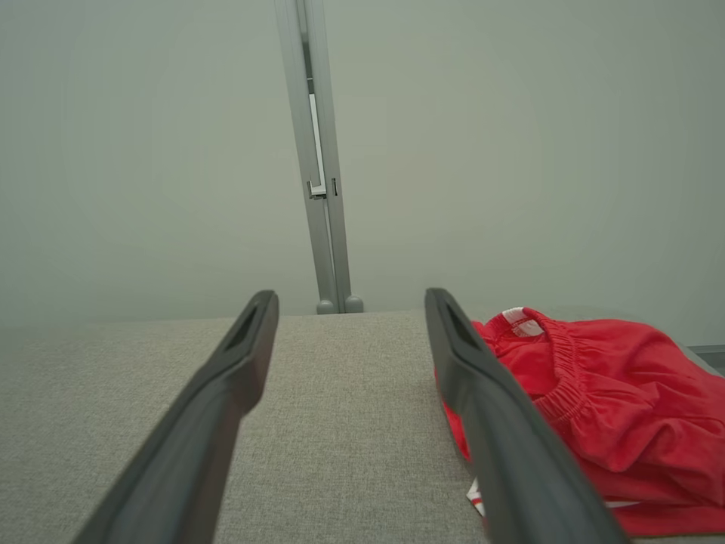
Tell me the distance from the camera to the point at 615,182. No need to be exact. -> 26 inches.
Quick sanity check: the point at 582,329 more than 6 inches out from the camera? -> Yes.
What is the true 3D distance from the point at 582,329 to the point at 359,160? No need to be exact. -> 19 inches.
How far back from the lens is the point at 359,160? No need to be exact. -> 26 inches.
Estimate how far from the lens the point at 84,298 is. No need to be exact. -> 30 inches.
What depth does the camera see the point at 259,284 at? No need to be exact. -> 30 inches.
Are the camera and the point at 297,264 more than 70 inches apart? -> No.
